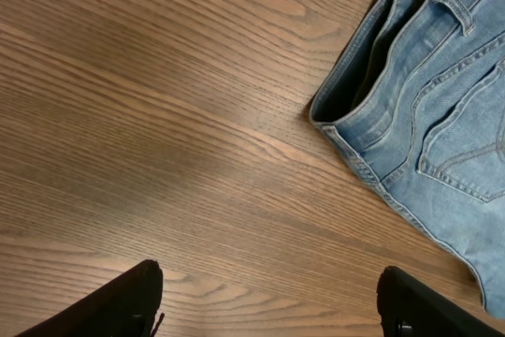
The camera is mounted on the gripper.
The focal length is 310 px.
> Pushed sideways the short way to the frame's border, which border does the back pocket hit, left or right?
right
> For the longest reach from an image edge to the back pocket, should the arm enter from the right or left edge?
left
